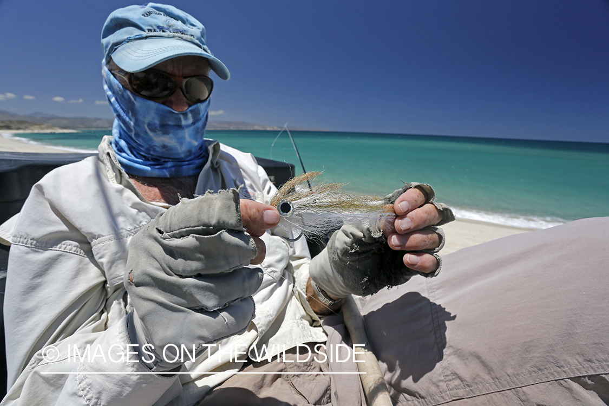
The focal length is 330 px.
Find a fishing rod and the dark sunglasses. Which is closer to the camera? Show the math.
Fishing rod: pixel (295, 149), depth ≈ 67.3 cm
Dark sunglasses: pixel (168, 84), depth ≈ 43.5 cm
Depths: 43.5 < 67.3
Closer to the camera: dark sunglasses
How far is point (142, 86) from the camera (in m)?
0.429
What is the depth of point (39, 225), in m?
0.342
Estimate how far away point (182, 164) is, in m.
0.472
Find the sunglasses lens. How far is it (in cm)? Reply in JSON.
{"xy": [152, 84], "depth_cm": 43.0}
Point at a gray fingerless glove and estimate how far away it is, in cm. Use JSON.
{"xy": [190, 278], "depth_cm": 27.9}
